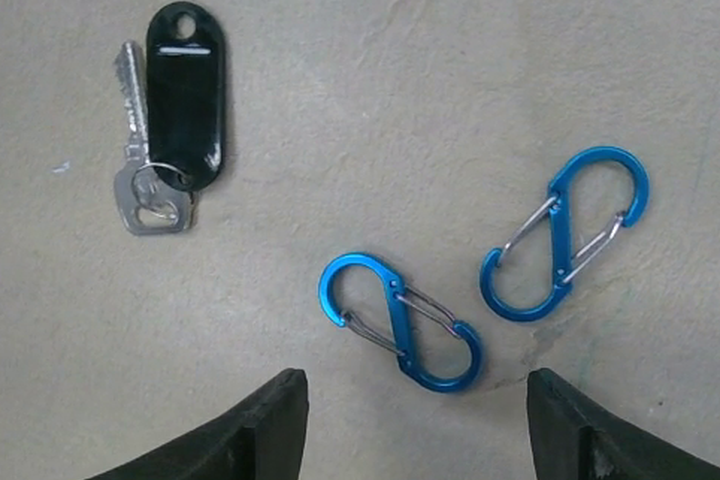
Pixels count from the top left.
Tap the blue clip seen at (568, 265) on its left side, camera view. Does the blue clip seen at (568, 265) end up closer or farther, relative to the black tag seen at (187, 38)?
farther

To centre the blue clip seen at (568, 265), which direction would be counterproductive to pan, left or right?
left

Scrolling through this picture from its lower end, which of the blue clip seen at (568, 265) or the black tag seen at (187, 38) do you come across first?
the blue clip

